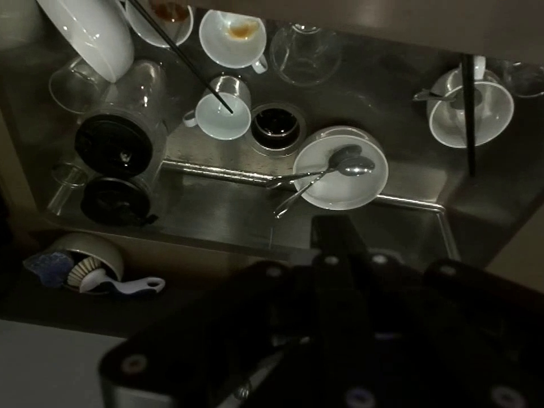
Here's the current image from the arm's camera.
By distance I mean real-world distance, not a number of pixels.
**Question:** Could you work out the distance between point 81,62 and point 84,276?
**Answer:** 33.8 centimeters

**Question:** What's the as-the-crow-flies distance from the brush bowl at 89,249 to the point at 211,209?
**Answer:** 21.2 centimeters

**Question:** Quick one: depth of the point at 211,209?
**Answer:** 74.0 centimeters

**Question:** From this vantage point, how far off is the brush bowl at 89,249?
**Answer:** 66.2 centimeters

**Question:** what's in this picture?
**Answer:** a dim view past a dark gripper of a metal counter with used white cups, bowls, glassware and spoons on it, plus a dish brush in a bowl off to the left.

